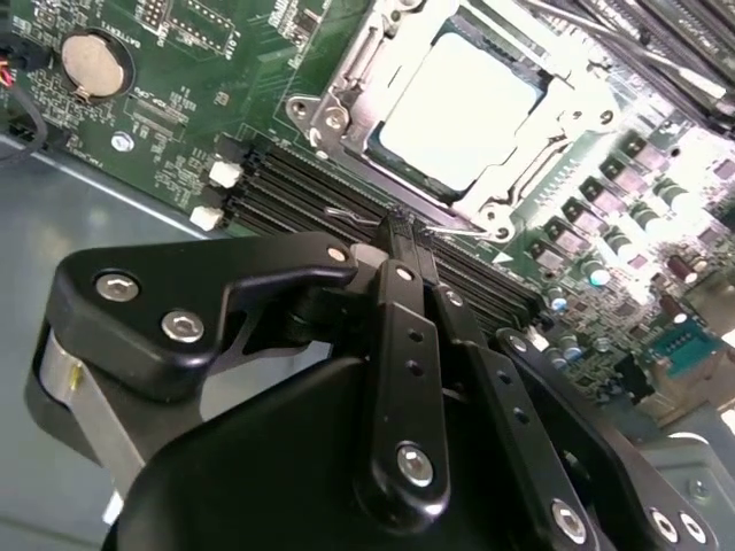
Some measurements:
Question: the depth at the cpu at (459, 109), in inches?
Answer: 6.1

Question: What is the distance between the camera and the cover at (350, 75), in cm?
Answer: 15.1

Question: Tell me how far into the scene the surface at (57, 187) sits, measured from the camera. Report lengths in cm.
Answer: 16.4

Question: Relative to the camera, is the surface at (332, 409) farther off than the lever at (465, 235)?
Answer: No

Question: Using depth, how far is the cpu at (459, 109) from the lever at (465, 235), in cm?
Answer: 5.4

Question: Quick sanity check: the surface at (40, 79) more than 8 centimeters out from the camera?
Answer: Yes

